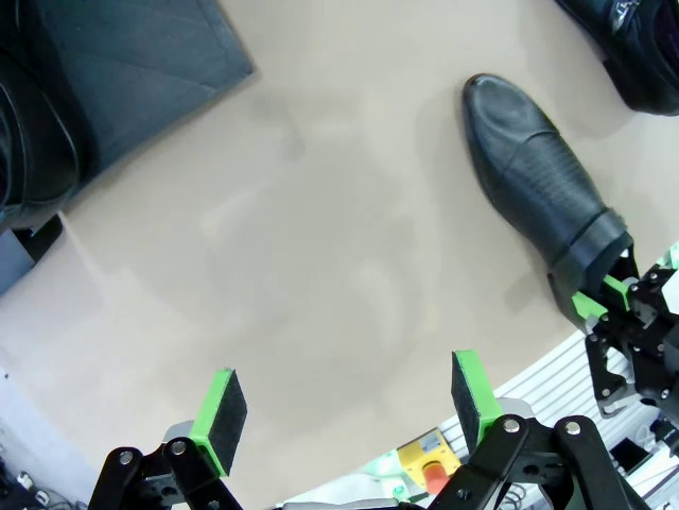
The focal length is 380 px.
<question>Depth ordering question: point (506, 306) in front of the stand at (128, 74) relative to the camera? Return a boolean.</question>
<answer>false</answer>
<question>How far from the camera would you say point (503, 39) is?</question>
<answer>280 millimetres</answer>
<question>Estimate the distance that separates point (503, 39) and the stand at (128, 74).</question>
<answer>301 millimetres</answer>
